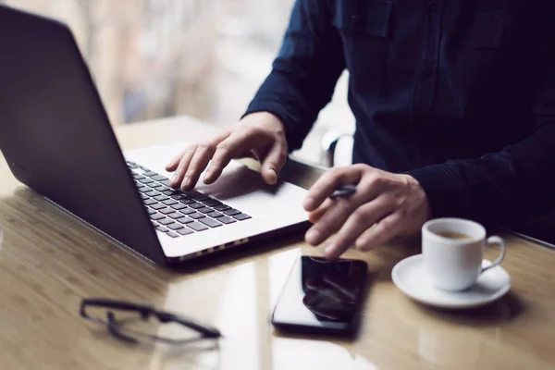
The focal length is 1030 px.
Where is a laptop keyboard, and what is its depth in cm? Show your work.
Location: (180, 205)
Opposite edges: (127, 164), (248, 218)
Apparent size = √((248 − 127)² + (218 − 164)²) = 133 px
Physical size ≈ 15.3 cm
Depth = focal length × physical size / apparent size = 1030 × 15.3 / 133 = 118.5 cm
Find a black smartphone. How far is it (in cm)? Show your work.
Location: (322, 296)
Opposite edges: (271, 321), (366, 274)
Apparent size = √((366 − 271)² + (321 − 274)²) = 106 px
Physical size ≈ 10.2 cm
Depth = focal length × physical size / apparent size = 1030 × 10.2 / 106 = 99.1 cm
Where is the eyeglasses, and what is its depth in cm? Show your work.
Location: (141, 323)
Opposite edges: (80, 310), (217, 338)
Apparent size = √((217 − 80)² + (338 − 310)²) = 140 px
Physical size ≈ 13.0 cm
Depth = focal length × physical size / apparent size = 1030 × 13.0 / 140 = 95.6 cm
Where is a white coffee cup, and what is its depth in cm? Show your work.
Location: (456, 252)
Opposite edges: (422, 248), (504, 257)
Apparent size = √((504 − 422)² + (257 − 248)²) = 82 px
Physical size ≈ 8.0 cm
Depth = focal length × physical size / apparent size = 1030 × 8.0 / 82 = 100.5 cm
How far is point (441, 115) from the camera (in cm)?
142.1
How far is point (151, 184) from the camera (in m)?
1.29
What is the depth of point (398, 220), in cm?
111.2
